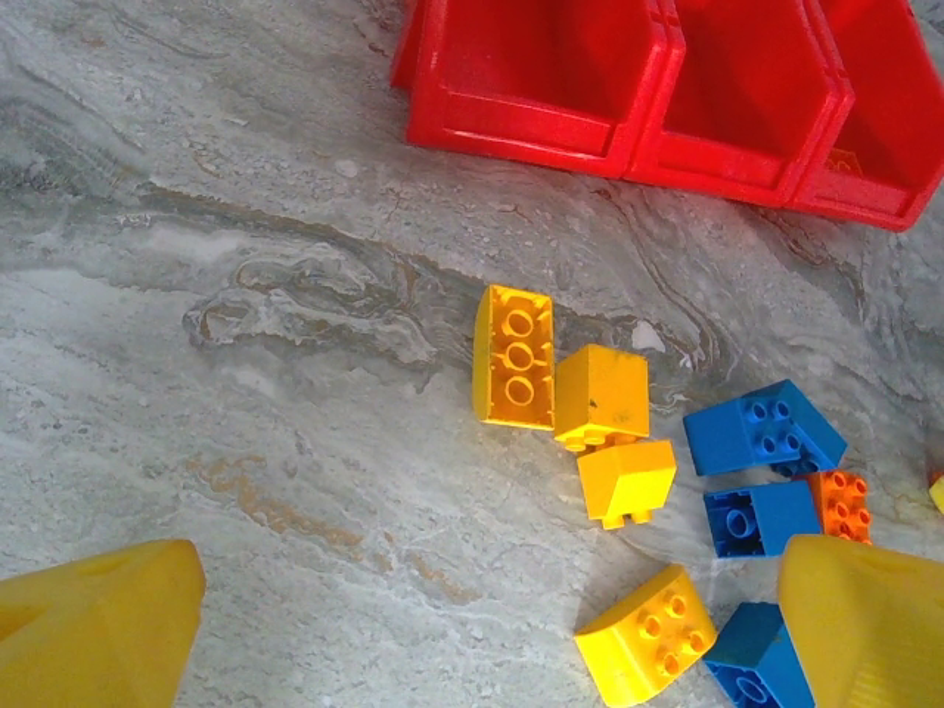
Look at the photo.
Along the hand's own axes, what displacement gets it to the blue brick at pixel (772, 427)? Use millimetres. right by 139 millimeters, then down by 80 millimeters, then forward by 169 millimeters
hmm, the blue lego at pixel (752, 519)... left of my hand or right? right
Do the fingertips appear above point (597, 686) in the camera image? yes
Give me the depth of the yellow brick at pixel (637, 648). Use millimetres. 233 millimeters
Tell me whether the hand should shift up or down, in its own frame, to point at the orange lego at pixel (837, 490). down
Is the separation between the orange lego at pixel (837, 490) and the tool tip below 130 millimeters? no
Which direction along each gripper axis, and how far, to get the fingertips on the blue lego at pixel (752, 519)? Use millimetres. right by 127 millimeters, then down by 117 millimeters, then forward by 145 millimeters
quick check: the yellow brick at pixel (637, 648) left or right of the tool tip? right
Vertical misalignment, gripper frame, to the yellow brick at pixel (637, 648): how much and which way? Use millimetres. down by 137 millimeters
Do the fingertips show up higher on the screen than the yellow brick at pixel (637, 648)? yes
